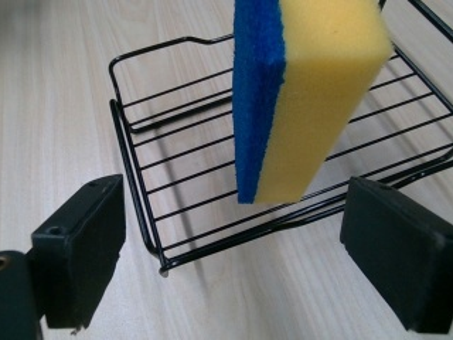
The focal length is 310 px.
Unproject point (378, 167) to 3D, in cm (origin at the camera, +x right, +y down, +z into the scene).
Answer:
(10.3, -0.1, 21.7)

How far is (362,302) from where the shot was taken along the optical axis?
18.0 cm

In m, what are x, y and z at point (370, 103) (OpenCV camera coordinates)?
(0.108, -0.050, 0.240)

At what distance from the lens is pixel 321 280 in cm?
18.7

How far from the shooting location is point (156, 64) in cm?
27.6

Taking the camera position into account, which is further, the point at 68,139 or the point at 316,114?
the point at 68,139

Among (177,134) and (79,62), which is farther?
(79,62)

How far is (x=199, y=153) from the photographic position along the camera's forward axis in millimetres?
230

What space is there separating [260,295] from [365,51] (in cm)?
14.9

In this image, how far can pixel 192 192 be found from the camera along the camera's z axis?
8.53 inches

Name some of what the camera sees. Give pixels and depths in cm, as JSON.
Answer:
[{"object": "sponge", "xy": [305, 91], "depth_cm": 8.8}]

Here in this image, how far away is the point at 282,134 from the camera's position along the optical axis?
0.353ft

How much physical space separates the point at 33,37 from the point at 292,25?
0.334 meters

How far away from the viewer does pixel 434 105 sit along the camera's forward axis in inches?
9.33

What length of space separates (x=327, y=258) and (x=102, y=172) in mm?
168

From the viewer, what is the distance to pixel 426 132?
0.227 meters

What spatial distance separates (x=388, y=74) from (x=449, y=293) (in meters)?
0.224

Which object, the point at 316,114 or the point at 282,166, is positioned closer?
the point at 316,114
